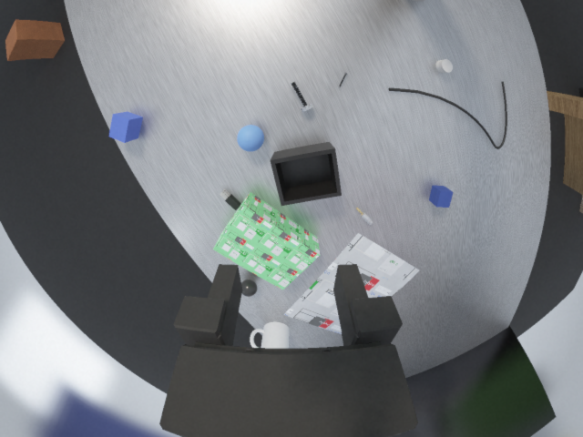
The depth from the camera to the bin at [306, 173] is 0.381 meters.
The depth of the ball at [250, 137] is 0.317 meters.
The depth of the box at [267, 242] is 0.383 meters.
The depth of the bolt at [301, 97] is 0.314 meters.
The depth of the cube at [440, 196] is 0.360 meters.
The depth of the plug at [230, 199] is 0.396 meters.
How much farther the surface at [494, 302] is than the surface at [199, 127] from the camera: 0.227 meters.
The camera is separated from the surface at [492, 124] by 0.311 meters.
